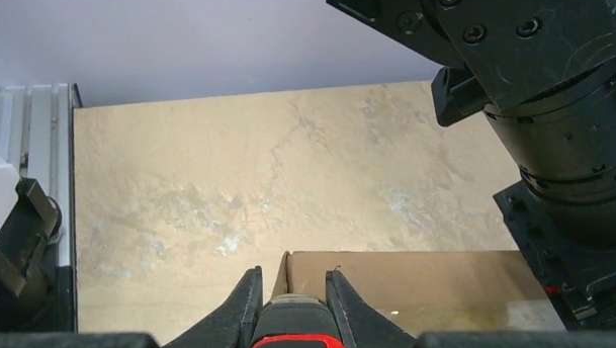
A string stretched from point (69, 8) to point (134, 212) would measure 24 cm.
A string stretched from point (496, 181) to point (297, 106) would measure 29 cm.
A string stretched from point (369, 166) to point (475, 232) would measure 15 cm.
